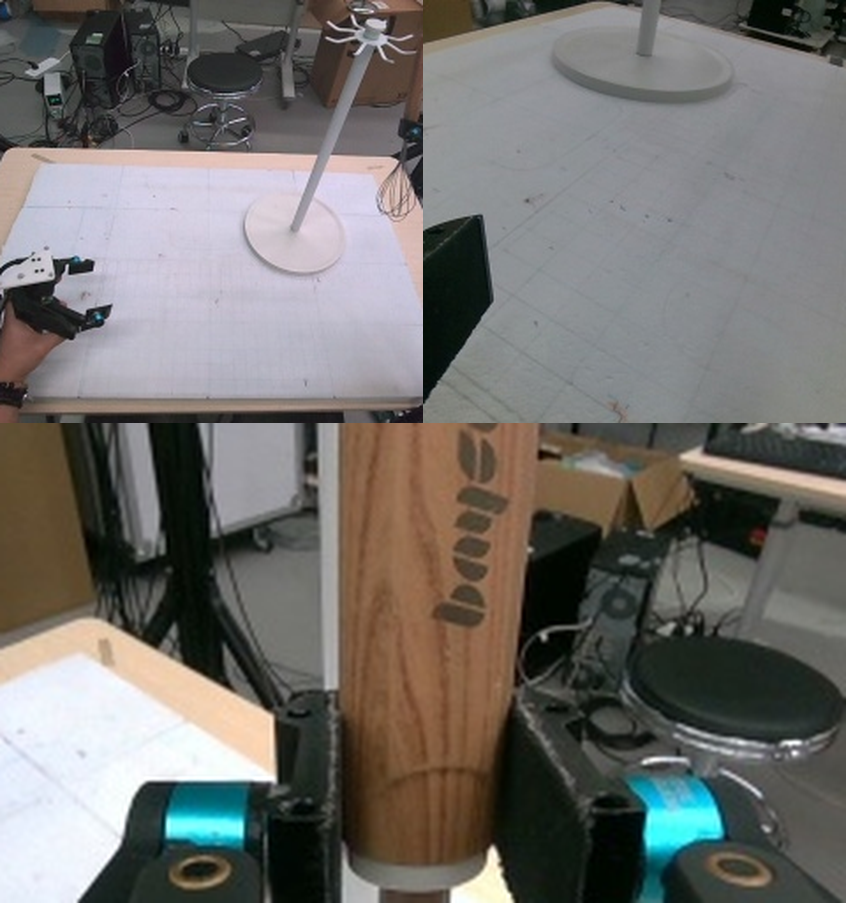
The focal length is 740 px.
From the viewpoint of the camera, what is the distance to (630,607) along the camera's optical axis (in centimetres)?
185.9

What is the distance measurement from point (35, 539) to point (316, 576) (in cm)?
92.7

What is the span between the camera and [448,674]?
0.291 feet

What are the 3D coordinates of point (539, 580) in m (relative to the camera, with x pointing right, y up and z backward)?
(0.281, 0.201, -1.883)

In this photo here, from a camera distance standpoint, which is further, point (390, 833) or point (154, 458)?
point (154, 458)

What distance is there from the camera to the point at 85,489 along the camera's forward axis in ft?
7.43

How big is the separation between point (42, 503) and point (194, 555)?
0.78 meters

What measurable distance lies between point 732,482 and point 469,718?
1.57 meters

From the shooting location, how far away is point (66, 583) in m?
2.22

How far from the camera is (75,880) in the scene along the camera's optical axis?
493mm

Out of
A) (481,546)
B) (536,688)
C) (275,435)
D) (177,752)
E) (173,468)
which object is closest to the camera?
(481,546)

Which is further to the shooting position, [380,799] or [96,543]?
[96,543]

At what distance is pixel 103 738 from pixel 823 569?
2255 millimetres

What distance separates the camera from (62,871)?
501 millimetres

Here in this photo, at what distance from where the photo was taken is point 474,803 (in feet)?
0.31

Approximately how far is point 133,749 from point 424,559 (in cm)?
60.7

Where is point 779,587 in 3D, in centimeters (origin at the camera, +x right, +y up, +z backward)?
(123.8, 25.9, -274.9)

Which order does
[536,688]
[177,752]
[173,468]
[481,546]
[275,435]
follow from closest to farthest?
[481,546] < [177,752] < [173,468] < [536,688] < [275,435]

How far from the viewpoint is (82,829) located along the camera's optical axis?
1.766 ft

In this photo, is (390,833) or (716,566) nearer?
(390,833)

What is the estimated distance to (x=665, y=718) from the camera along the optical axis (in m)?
1.15

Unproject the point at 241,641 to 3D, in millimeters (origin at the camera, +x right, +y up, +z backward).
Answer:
(-441, 53, -1759)

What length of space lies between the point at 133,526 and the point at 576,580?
127.2 centimetres
